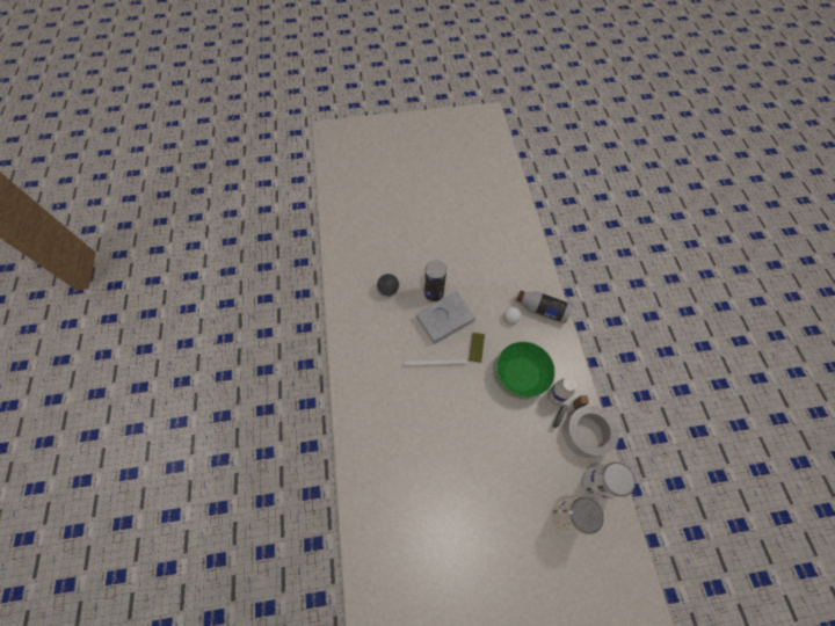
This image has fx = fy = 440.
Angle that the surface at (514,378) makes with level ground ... 1 deg
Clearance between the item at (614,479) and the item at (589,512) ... 3.4 cm
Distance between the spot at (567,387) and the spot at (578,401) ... 8.3 cm
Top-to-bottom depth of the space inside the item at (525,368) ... 4.5 cm
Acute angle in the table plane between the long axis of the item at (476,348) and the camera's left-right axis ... 80 deg
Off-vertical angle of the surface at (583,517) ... 90 deg
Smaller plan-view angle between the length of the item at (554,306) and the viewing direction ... 67 deg
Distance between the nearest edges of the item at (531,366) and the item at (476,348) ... 4.5 cm
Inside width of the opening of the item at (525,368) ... 13.5 cm
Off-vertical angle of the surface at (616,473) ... 90 deg
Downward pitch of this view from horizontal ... 65 deg
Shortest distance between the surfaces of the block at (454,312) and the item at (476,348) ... 2.4 cm
